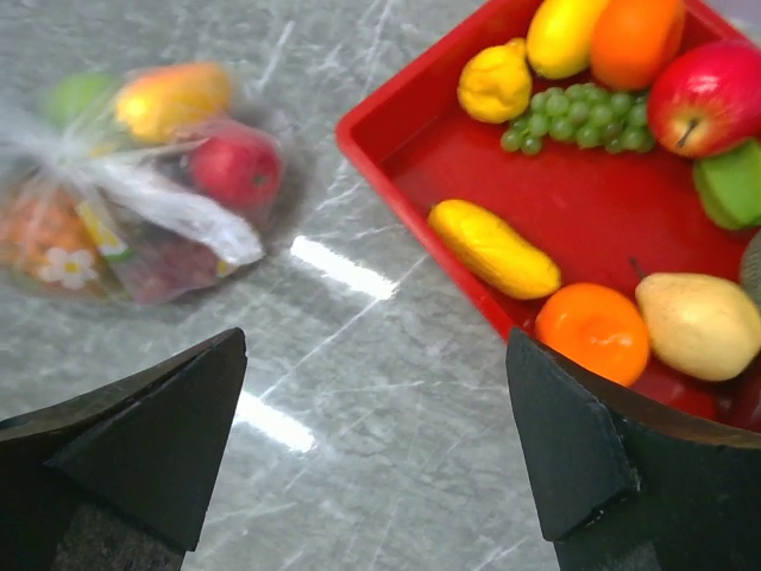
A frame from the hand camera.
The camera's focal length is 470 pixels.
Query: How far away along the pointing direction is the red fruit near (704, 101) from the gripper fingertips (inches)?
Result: It's 9.2 in.
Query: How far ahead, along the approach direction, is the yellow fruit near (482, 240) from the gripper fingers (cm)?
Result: The yellow fruit near (482, 240) is 18.7 cm ahead.
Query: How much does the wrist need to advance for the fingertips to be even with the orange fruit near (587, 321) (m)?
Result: 0.121 m more.
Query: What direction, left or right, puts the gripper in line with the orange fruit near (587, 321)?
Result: For the orange fruit near (587, 321), it's right.
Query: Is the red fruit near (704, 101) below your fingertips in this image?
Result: No.
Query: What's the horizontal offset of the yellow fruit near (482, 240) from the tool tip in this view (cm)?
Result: Approximately 7.8 cm right.
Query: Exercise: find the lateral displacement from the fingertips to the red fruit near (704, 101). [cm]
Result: 22.9 cm right, approximately.
